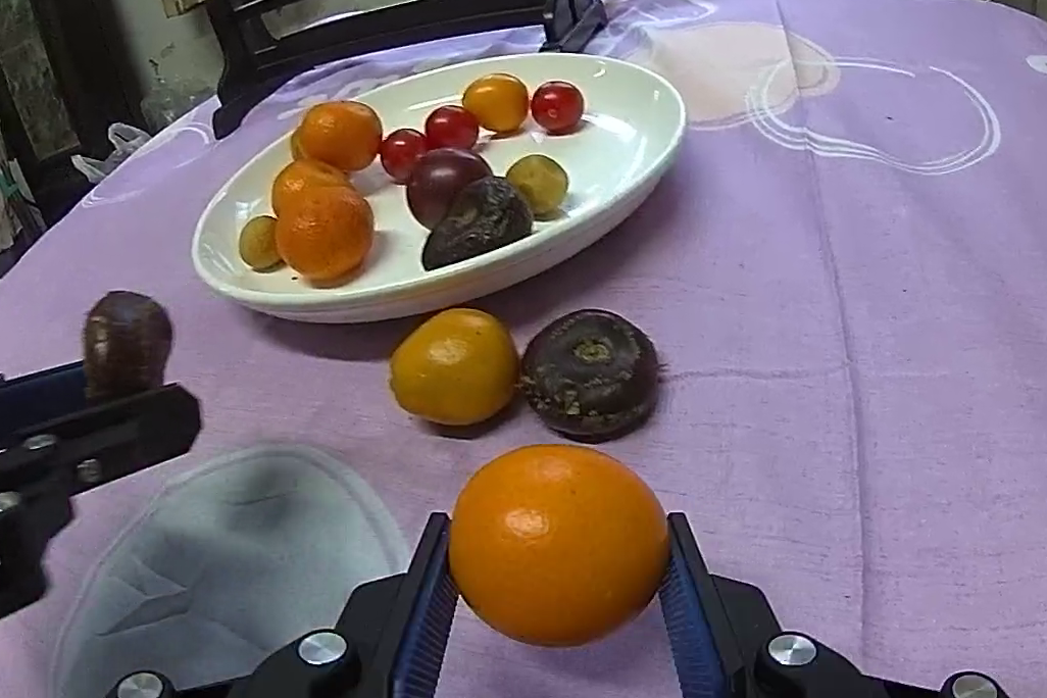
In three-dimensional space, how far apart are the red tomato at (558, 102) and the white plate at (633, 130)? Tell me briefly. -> roughly 4.6 cm
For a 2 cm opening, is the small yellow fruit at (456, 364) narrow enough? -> No
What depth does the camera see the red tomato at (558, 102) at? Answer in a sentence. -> I'd say 32.2 cm.
